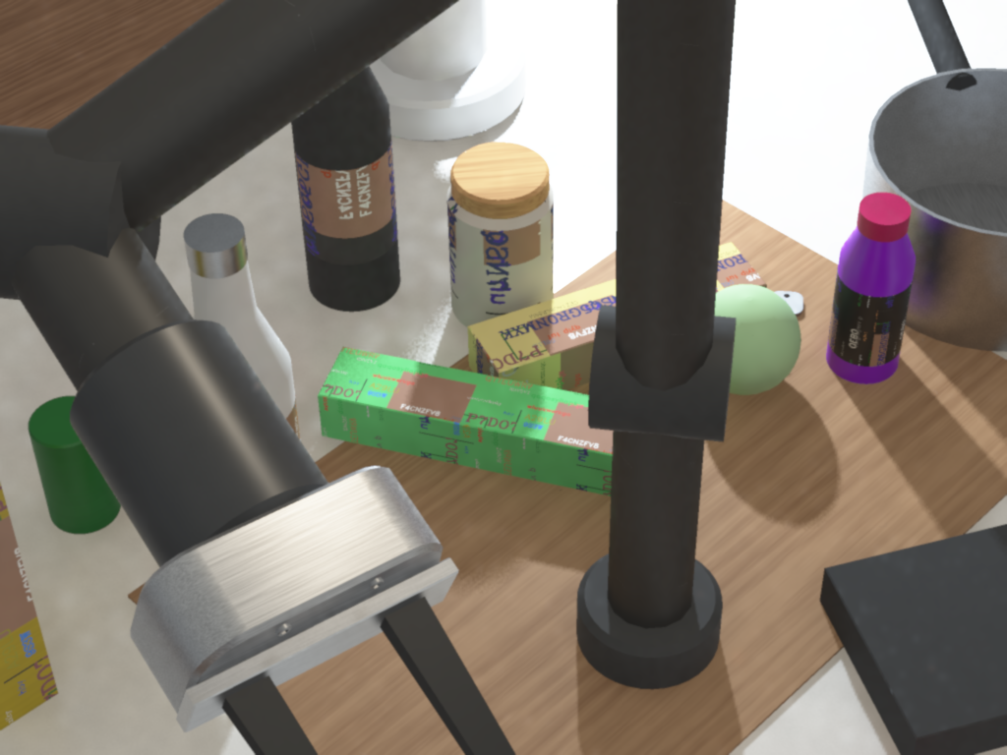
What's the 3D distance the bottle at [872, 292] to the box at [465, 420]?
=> approx. 25.1 centimetres
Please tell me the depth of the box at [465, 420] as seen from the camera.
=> approx. 117.9 centimetres
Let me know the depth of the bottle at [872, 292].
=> approx. 119.4 centimetres
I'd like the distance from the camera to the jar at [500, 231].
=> approx. 121.2 centimetres
